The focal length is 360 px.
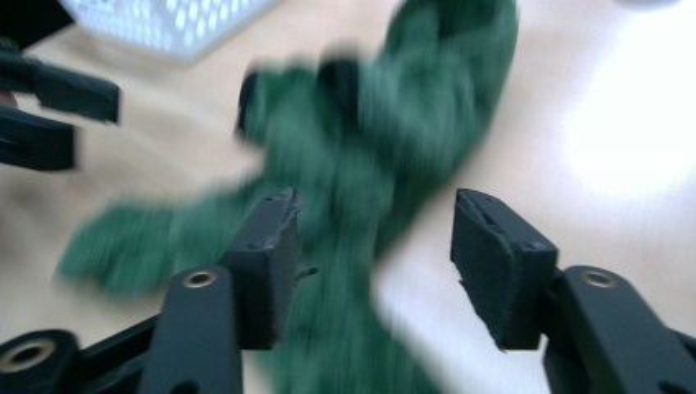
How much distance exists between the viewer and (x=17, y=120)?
0.479 feet

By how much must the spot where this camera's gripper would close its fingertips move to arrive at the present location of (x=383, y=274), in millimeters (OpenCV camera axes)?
(9, 31, 61)

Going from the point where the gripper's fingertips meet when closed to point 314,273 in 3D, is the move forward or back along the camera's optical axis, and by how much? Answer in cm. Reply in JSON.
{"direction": "forward", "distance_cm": 5.1}

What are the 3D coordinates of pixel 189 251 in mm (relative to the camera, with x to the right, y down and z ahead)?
(-78, 28, 177)

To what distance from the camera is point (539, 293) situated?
0.070 meters

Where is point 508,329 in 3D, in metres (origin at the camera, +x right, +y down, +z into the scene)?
(0.033, 0.027, 0.073)

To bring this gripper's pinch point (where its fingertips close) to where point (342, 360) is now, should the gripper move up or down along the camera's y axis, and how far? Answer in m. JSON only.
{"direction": "down", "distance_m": 0.057}

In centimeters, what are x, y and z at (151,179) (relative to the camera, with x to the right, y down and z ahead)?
(-13.2, -1.1, 24.0)

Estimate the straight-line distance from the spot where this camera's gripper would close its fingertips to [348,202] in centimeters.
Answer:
6.2

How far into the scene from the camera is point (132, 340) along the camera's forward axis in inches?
2.46

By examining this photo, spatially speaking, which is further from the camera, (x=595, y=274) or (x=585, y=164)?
(x=585, y=164)

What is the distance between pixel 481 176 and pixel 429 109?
0.158ft

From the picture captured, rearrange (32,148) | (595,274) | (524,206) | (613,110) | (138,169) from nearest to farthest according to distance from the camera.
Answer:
(595,274)
(32,148)
(524,206)
(613,110)
(138,169)

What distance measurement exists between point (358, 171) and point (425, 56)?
0.096 m

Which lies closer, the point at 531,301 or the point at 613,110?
the point at 531,301

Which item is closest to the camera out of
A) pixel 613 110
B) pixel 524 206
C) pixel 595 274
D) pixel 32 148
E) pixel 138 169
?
pixel 595 274

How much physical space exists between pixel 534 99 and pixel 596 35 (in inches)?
3.60

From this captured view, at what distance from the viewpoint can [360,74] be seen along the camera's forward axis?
0.646 ft

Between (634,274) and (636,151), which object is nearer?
(634,274)

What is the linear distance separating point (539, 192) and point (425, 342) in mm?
100

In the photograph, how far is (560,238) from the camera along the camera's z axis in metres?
0.170

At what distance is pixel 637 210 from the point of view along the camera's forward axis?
17.3 cm

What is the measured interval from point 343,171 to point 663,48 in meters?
0.245

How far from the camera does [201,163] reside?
0.794 ft

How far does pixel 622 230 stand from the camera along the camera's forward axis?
6.62 inches

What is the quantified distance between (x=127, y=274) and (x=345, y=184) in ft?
0.393

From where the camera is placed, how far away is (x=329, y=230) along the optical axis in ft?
0.563
